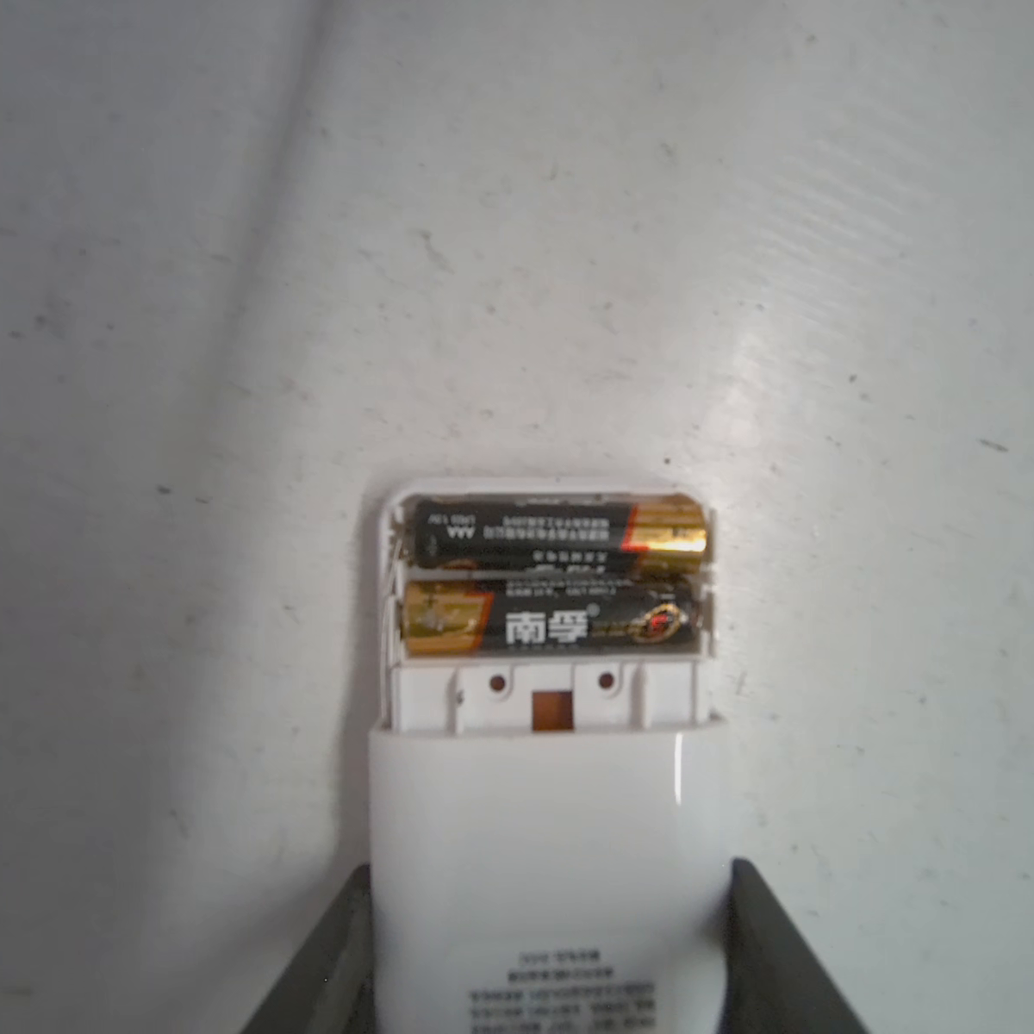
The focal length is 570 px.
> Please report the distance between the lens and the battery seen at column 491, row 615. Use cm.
approx. 8.3 centimetres
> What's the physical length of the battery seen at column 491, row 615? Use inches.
approx. 1.7 inches
